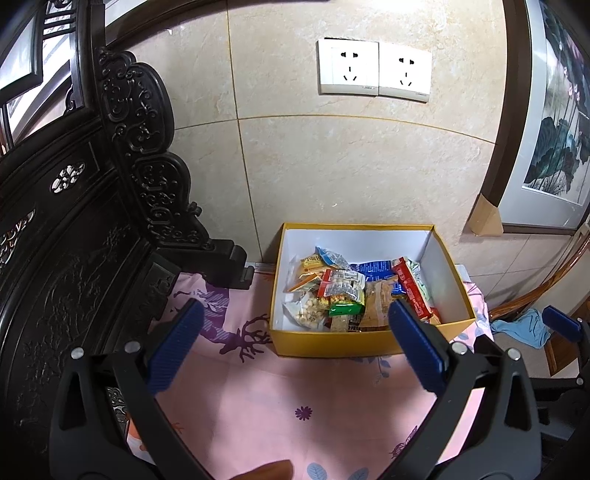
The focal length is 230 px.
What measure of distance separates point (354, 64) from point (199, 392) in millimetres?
571

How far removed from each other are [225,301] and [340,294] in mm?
242

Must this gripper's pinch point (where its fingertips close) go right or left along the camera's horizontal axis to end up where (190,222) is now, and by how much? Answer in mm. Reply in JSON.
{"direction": "left", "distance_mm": 179}

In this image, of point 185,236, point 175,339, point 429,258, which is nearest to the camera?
point 175,339

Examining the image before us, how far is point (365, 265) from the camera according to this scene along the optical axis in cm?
44.0

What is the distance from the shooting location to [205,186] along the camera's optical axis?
0.407 metres

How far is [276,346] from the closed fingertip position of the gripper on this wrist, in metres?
0.231

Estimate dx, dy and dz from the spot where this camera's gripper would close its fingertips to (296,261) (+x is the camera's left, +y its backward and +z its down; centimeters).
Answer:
(-0.4, -36.4, 2.3)

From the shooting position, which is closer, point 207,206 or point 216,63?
point 216,63

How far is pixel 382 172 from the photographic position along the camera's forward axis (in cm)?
36.0

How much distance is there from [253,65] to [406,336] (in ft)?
1.169

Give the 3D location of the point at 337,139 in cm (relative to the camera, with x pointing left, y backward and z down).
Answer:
(-6.7, -33.0, -15.0)

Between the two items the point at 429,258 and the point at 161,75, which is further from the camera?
the point at 429,258

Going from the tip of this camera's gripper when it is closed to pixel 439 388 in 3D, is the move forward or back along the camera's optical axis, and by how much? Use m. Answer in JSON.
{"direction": "back", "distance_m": 0.076}

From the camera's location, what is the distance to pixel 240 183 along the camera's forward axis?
0.398m

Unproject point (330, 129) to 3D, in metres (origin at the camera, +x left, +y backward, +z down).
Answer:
(-0.055, -0.321, -0.162)

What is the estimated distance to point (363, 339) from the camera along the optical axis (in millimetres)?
280

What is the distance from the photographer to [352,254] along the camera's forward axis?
0.485 metres

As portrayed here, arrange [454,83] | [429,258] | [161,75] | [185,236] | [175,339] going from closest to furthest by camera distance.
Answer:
1. [175,339]
2. [454,83]
3. [161,75]
4. [185,236]
5. [429,258]

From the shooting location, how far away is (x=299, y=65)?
0.256 metres

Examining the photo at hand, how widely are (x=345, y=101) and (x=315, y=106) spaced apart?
0.151 ft

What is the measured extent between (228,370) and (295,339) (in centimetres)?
15.9

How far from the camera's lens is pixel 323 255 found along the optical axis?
0.453 metres

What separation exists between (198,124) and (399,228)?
424mm

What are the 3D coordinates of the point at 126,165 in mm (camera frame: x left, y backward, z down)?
(277, -286, -114)

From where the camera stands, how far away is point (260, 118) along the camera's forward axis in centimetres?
31.6

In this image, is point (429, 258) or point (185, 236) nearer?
point (185, 236)
